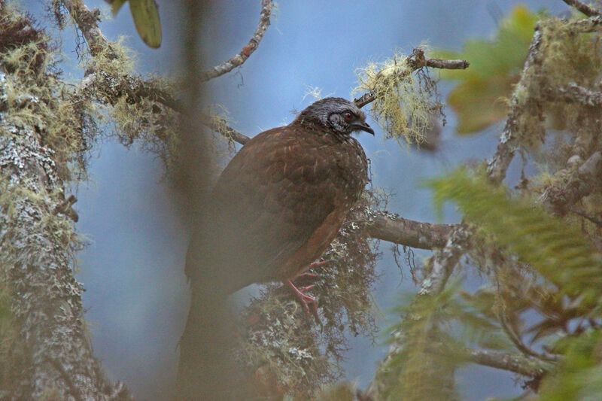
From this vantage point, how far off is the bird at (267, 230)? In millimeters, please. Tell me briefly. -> Somewhere near 749 mm.
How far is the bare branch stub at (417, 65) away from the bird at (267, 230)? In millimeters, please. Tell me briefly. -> Straight line: 290 mm.
